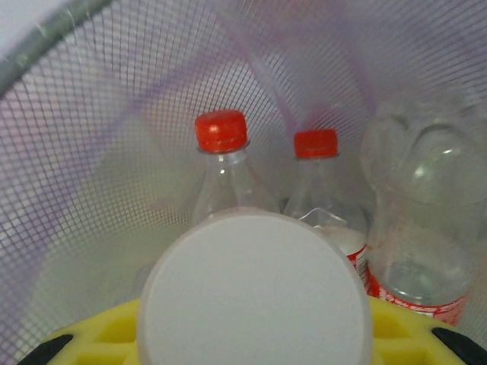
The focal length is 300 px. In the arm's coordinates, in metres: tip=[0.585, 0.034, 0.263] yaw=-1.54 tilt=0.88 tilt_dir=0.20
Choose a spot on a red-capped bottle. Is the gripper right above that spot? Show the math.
Red-capped bottle: pixel (232, 185)
Going straight down, the gripper lands at: (251, 298)
Error right in the image ~ -0.024 m
Error up in the image ~ 0.071 m
Image right, in the arm's axes = (cos(yaw), sin(yaw)) = (cos(-1.54), sin(-1.54)) = (0.031, -1.000)
Image up, in the arm's axes = (-sin(yaw), cos(yaw)) = (1.000, 0.031)
Move = error right * image right + error up * image up = -0.024 * (0.031, -1.000) + 0.071 * (1.000, 0.031) = (0.070, 0.026) m
New position = tip + move = (0.585, 0.034) + (0.070, 0.026) = (0.655, 0.060) m
Length of the move = sqrt(0.070**2 + 0.026**2) = 0.075 m
Lined up (within 0.02 m)? 0.075 >= 0.02, so no
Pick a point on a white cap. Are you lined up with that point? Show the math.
White cap: pixel (253, 289)
Going straight down, the gripper lands at: (251, 298)
Error right in the image ~ 0.009 m
Error up in the image ~ 0.000 m
Image right, in the arm's axes = (cos(yaw), sin(yaw)) = (cos(-1.54), sin(-1.54)) = (0.031, -1.000)
Image up, in the arm's axes = (-sin(yaw), cos(yaw)) = (1.000, 0.031)
Move = error right * image right + error up * image up = 0.009 * (0.031, -1.000) + 0.000 * (1.000, 0.031) = (0.000, -0.009) m
New position = tip + move = (0.585, 0.034) + (0.000, -0.009) = (0.585, 0.025) m
Length of the move = sqrt(0.000**2 + (-0.009)**2) = 0.009 m
Lined up (within 0.02 m)? 0.009 < 0.02, so yes
